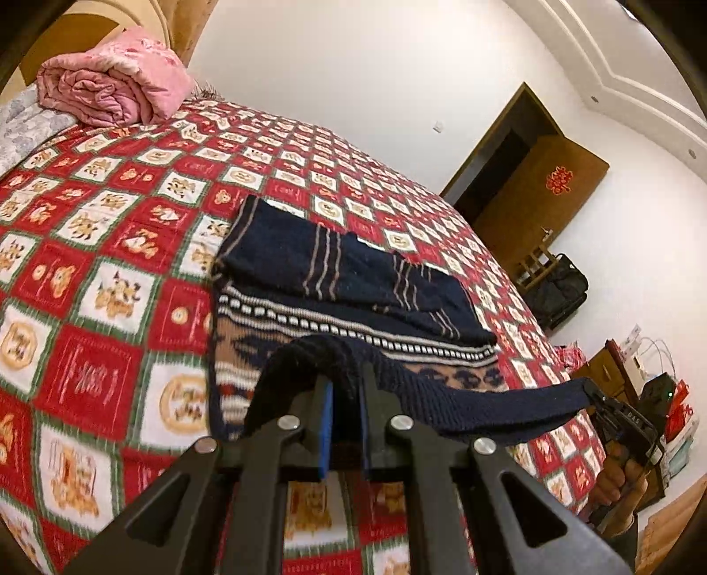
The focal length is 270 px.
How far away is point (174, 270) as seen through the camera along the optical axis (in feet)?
0.843

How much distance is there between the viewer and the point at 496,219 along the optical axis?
261.9 centimetres

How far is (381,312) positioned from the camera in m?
0.390

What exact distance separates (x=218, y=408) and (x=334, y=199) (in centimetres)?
53.9

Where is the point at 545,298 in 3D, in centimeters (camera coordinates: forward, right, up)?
(187.1, 172.5, 2.8)

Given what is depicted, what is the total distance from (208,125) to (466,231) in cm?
107.3

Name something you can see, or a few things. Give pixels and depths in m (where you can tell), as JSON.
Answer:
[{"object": "brown door", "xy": [530, 208], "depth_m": 2.205}, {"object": "dark navy patterned knit sweater", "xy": [354, 288], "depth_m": 0.369}, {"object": "red paper ornament", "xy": [558, 181], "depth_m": 1.893}, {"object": "red checked teddy-bear bedspread", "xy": [111, 274]}]

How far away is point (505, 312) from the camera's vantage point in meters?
0.716

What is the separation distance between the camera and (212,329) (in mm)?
235

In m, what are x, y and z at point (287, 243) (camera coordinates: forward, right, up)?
(0.364, -0.080, 0.082)

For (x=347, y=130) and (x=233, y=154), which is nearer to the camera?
(x=233, y=154)

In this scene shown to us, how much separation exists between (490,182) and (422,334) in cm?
432.2

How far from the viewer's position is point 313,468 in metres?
0.061

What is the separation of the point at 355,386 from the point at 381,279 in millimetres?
335

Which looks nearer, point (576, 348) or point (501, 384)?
point (501, 384)

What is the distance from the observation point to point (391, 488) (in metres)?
0.211

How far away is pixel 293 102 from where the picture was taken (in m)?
1.559

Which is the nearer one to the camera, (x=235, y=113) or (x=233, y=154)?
(x=233, y=154)
